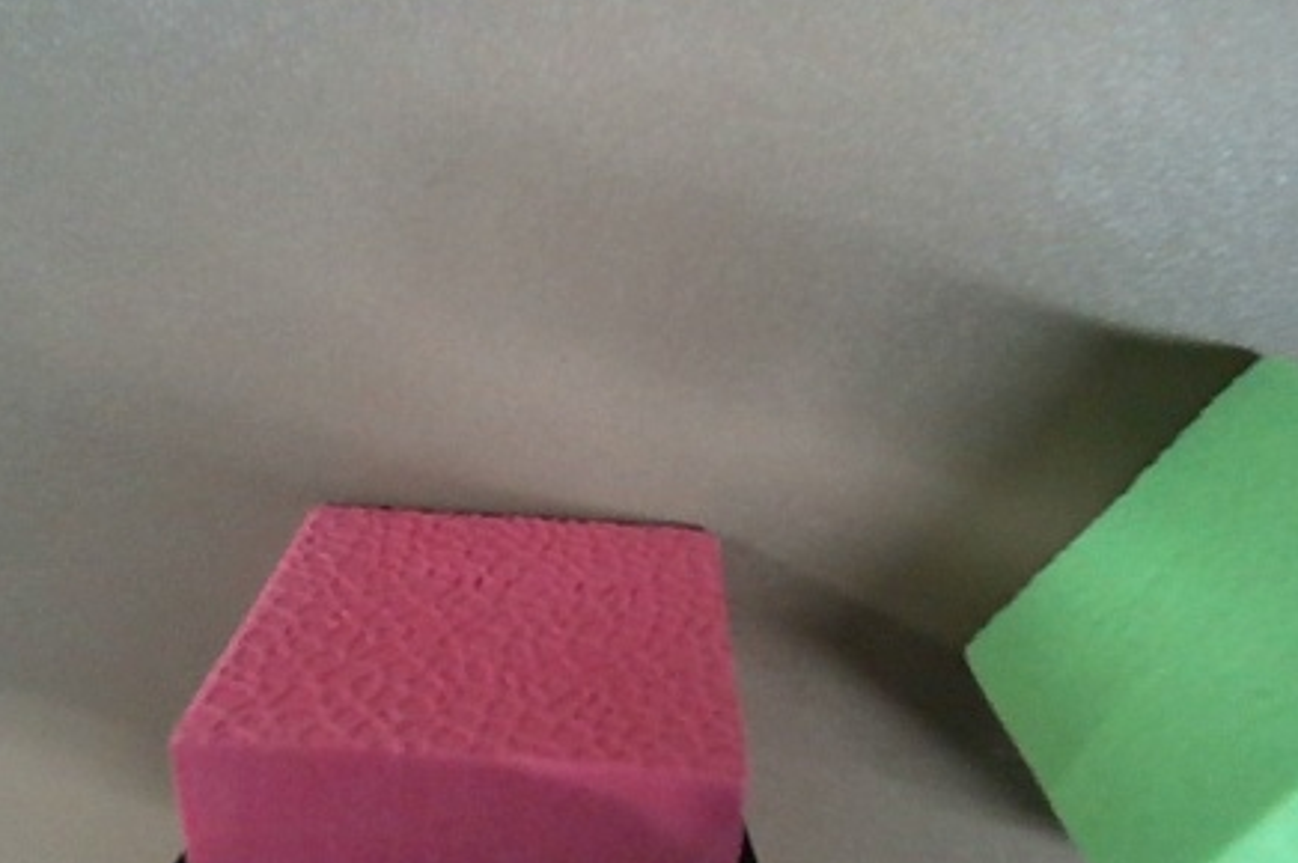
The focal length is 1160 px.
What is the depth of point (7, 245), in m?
0.165
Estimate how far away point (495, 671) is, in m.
0.135
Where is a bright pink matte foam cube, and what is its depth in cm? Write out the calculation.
Pixel: (459, 760)
Endpoints: (186, 828), (739, 828)
Size in the image = 739 - 186 = 553 px
True size ≈ 6.0 cm
Depth = focal length · true size / size in the image = 1160 · 6.0 / 553 = 12.6 cm
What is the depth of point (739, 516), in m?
0.171
